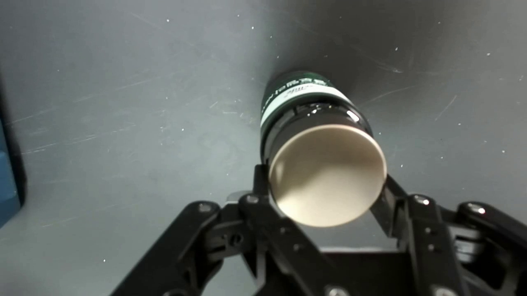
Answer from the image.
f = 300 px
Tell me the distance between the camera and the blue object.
28.2 cm

